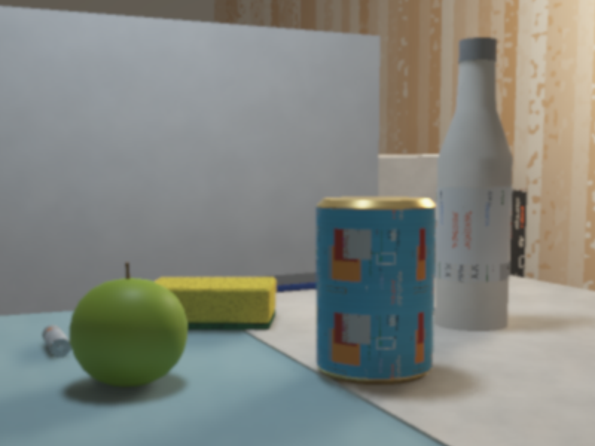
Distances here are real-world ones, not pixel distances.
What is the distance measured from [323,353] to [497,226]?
8.19 inches

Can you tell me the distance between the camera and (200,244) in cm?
110.0

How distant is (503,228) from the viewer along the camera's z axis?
1.917 ft

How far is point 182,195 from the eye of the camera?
42.74 inches

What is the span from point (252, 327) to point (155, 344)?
17.7 centimetres

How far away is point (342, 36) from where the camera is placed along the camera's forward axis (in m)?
1.167

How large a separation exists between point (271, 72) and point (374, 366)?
2.518 ft

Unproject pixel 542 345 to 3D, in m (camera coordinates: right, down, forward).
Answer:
(0.179, 0.090, 0.534)

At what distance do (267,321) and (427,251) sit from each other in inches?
7.61

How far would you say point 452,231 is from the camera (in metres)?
0.587

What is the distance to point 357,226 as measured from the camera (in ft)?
1.400

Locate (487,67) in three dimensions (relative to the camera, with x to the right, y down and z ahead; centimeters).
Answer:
(14.9, -12.2, 58.6)

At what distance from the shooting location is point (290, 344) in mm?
543

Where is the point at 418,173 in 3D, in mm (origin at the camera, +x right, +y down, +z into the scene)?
(409, -167, 2495)

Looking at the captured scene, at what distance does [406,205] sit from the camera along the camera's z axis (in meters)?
0.427

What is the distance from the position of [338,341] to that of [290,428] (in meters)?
0.083

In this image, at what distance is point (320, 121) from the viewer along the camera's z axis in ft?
3.810

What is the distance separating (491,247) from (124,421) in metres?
0.326
